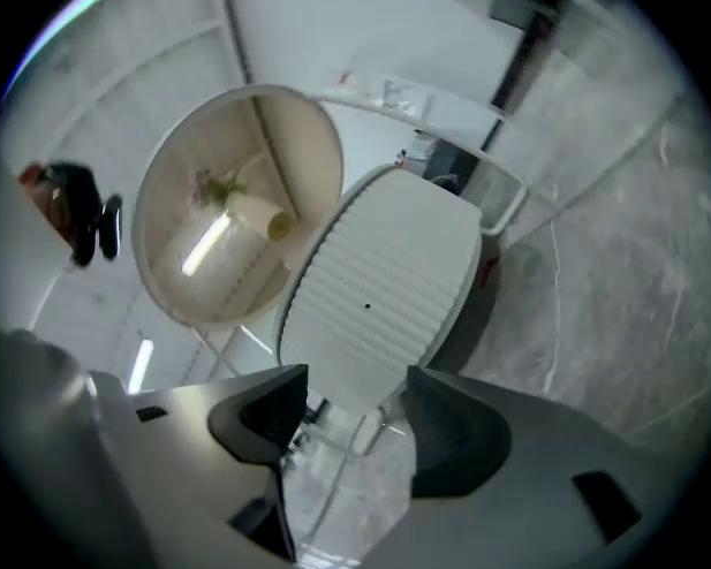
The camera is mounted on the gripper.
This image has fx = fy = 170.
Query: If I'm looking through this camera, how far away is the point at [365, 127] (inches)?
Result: Looks like 56.2 in.
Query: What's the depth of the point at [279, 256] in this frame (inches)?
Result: The depth is 19.4 in.
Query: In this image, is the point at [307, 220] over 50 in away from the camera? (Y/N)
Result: N
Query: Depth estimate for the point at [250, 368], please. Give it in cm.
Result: It's roughly 343.1 cm from the lens.
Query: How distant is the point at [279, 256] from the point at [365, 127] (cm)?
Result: They're about 181.9 cm apart.
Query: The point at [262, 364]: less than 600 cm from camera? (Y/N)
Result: Y
